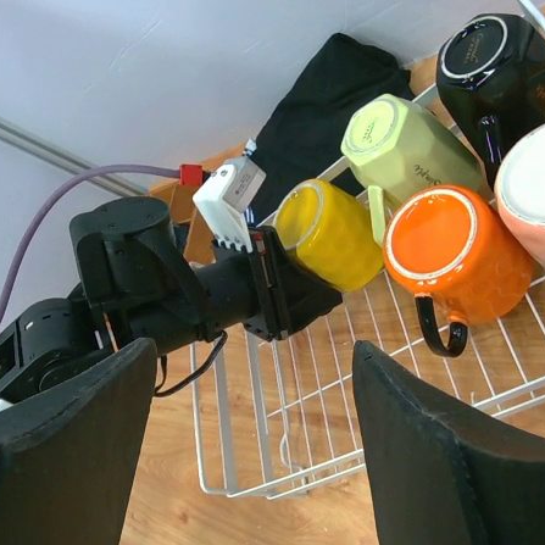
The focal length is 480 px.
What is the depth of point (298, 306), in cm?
43.5
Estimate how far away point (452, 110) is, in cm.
36.1
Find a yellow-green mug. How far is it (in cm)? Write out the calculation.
Location: (321, 222)
Opposite edges: (309, 268), (355, 199)
Apparent span = sqrt((355 - 309)**2 + (268 - 199)**2) = 83 px
Real span ~ 7.4 cm
Depth = focal length * real span / apparent span = 480 * 7.4 / 83 = 42.8 cm
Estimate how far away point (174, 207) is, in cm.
83.6
